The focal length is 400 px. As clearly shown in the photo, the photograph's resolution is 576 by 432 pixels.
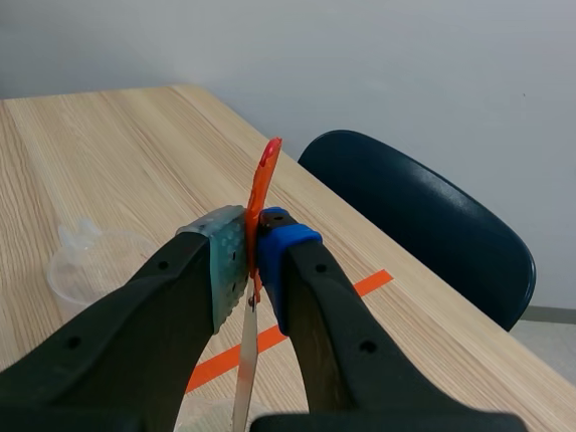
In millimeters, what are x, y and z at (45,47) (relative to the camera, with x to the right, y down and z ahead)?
(-525, -365, 843)

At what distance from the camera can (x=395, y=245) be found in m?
0.58

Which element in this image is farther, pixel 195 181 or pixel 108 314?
pixel 195 181

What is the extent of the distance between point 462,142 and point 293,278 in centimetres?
103.2

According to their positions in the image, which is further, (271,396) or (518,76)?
(518,76)

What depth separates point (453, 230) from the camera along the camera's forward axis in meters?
0.57

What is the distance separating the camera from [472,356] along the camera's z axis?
1.466ft

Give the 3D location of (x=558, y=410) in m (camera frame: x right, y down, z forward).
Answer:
(0.286, 0.206, 0.410)

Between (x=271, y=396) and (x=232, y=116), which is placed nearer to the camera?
(x=271, y=396)

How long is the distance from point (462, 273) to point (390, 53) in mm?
545

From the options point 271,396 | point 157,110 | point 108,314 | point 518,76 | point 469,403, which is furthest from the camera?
point 518,76

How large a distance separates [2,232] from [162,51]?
0.55 metres

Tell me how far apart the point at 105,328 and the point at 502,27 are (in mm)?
1001

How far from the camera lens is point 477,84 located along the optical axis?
2.981 feet

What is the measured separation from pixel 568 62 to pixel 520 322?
0.91m

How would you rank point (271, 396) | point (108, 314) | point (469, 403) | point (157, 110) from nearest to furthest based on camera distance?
point (108, 314) → point (271, 396) → point (469, 403) → point (157, 110)

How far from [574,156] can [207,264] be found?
3.998 ft

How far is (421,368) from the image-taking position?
0.42 m

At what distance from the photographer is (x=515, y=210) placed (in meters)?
1.13

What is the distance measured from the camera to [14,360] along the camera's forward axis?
0.36 metres

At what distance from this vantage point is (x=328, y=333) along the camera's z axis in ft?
0.22

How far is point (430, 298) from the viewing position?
0.51m

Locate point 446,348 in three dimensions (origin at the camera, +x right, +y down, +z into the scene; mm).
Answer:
(183, 152, 450)
